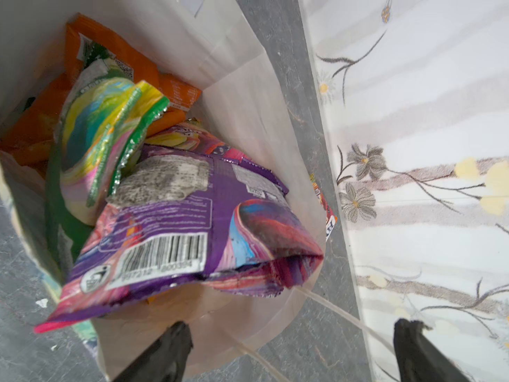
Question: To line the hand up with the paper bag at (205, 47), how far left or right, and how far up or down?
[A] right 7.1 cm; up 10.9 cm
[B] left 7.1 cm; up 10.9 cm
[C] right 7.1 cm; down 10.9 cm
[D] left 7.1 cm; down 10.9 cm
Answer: B

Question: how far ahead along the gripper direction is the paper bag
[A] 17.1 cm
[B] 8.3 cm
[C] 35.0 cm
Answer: A

